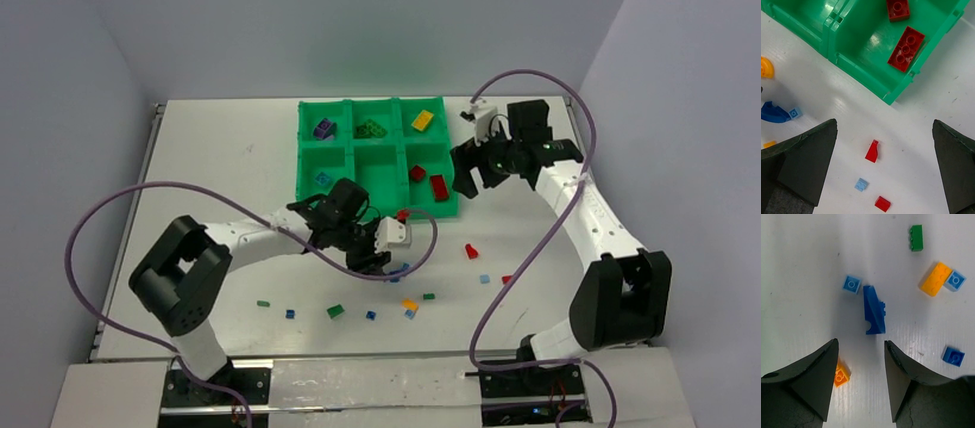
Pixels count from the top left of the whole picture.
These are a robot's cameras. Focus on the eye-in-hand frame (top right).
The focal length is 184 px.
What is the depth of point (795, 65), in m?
0.319
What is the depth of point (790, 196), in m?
0.082
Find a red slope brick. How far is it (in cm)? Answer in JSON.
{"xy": [872, 151], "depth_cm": 30.9}
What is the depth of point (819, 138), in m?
0.114
